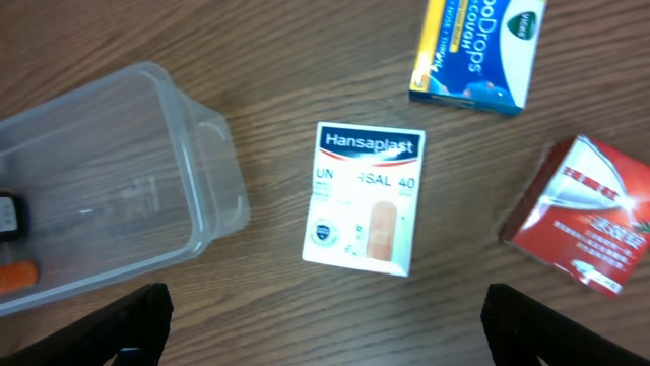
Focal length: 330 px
Should the TCP slide left or right to align with the container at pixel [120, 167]? Answer: left
how far ahead of the gripper tips is the red box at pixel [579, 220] along its axis
[meters] Leave out the unit. Answer: 0.116
Please estimate how far the container lies ahead of the gripper tips along its pointing axis. [meters] Leave out the unit. Answer: 0.234
